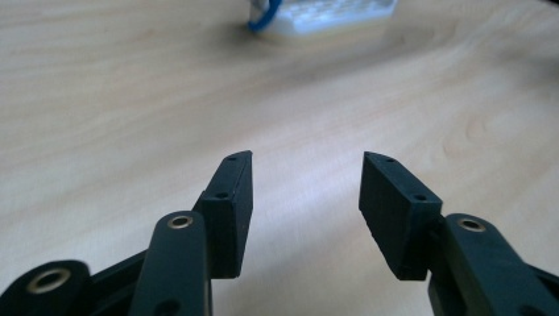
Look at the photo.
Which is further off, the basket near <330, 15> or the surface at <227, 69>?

The basket near <330, 15>

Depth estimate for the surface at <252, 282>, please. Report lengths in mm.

128 millimeters

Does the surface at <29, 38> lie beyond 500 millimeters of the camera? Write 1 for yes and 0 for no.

0

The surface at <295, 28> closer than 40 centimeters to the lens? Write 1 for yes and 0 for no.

1

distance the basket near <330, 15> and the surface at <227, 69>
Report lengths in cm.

12.0 centimeters

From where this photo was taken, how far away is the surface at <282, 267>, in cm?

13.5 centimeters

